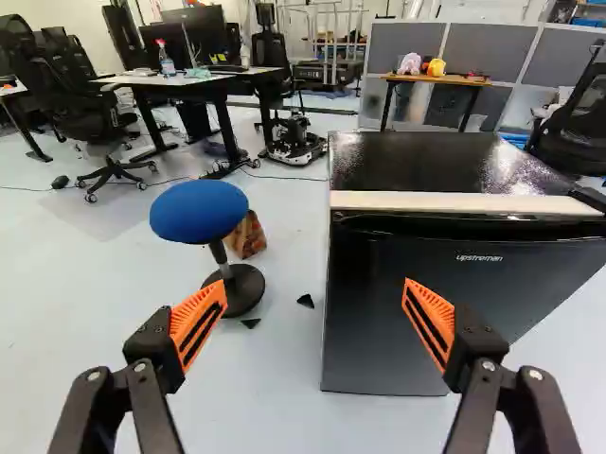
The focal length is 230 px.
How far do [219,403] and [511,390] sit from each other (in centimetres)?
96.1

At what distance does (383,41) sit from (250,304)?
9.845 feet

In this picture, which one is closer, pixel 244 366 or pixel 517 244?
pixel 517 244

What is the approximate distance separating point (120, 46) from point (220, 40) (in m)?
2.702

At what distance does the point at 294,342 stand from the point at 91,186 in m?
2.431

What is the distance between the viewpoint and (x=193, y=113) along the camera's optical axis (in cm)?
287.3

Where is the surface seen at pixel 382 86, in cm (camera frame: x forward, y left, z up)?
(287.5, -89.3, 192.2)

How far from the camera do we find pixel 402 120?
2.912 metres

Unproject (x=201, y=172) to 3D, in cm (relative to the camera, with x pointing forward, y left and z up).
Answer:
(225.3, 111.0, 63.9)

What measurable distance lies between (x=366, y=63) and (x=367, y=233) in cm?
311.8

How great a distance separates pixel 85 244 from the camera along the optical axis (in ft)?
4.739

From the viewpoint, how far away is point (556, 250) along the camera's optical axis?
325mm

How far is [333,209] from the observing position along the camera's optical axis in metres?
0.338

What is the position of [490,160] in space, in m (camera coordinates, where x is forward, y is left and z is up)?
(0.465, -0.369, 0.159)

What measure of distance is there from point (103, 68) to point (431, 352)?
6.173 metres

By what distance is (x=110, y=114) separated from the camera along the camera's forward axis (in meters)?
1.488

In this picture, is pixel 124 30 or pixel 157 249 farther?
pixel 124 30

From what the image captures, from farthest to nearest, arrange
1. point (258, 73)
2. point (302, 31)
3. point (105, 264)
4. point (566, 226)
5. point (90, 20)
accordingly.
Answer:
point (302, 31), point (90, 20), point (258, 73), point (105, 264), point (566, 226)

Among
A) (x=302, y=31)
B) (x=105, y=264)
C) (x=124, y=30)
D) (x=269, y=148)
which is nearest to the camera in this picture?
(x=105, y=264)

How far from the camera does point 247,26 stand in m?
5.536

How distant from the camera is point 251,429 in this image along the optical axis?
0.734 meters

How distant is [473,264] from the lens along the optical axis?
351mm

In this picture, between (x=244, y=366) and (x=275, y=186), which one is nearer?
(x=244, y=366)
